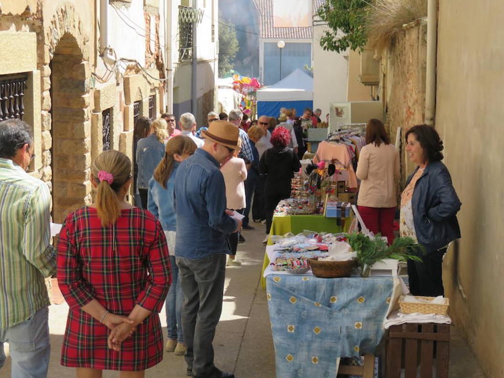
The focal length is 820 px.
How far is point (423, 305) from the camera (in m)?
5.328
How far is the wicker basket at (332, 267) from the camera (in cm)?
541.4
